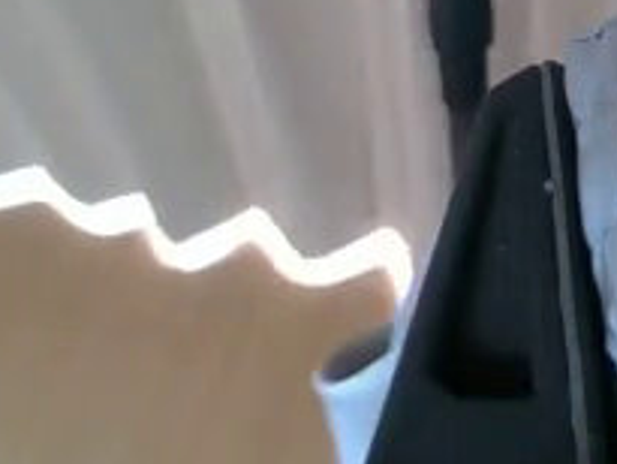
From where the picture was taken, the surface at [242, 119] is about 115 cm away.
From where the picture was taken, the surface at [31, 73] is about 120 cm away.
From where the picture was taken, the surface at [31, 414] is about 128 cm away.
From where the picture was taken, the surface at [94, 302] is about 135 cm away.
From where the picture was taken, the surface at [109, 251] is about 139 cm away.
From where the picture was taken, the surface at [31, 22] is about 111 cm away.
